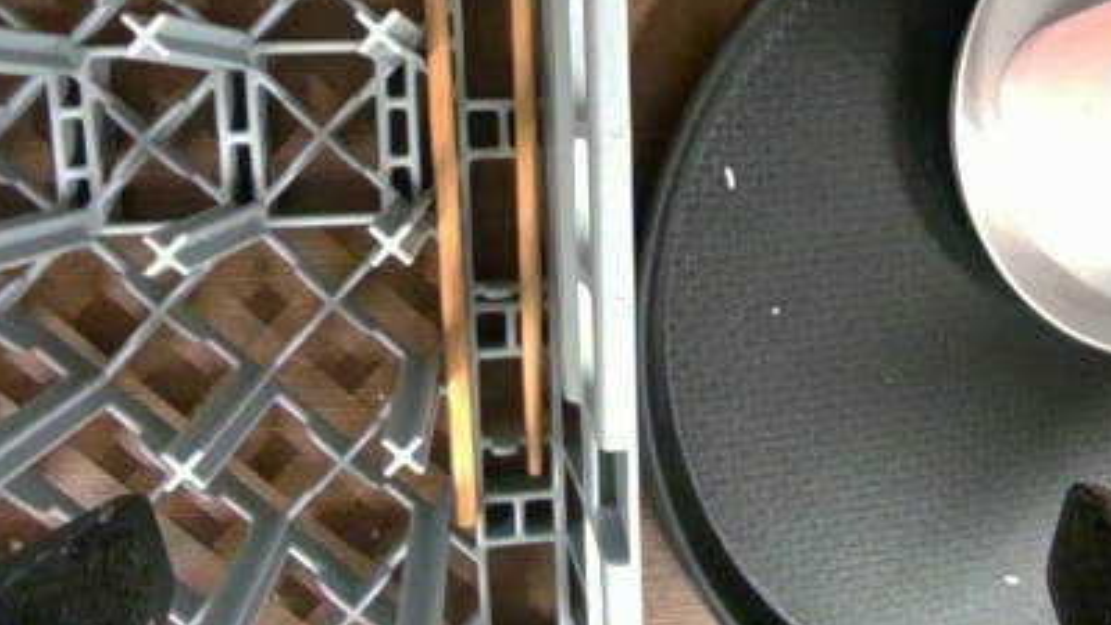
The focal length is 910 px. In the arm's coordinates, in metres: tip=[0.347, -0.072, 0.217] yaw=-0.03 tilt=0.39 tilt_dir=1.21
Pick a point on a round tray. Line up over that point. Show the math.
Round tray: pixel (881, 418)
Spot straight below the gripper: (529, 266)
Offset right in the image ≈ 0.135 m
Offset up in the image ≈ -0.062 m
Image right, in the arm's axes = (cos(yaw), sin(yaw)) = (cos(-0.03), sin(-0.03)) = (1.000, -0.030)
Image up, in the arm's axes = (-sin(yaw), cos(yaw)) = (0.030, 1.000)
Move = offset right * image right + offset up * image up = 0.135 * (1.000, -0.030) + (-0.062) * (0.030, 1.000) = (0.133, -0.066) m
Goal = tip + move = (0.347, -0.072) + (0.133, -0.066) = (0.480, -0.138) m
Distance to move = sqrt(0.133^2 + (-0.066)^2) = 0.148 m
Lined up already (within 0.02 m)? 0.148 >= 0.02, so no
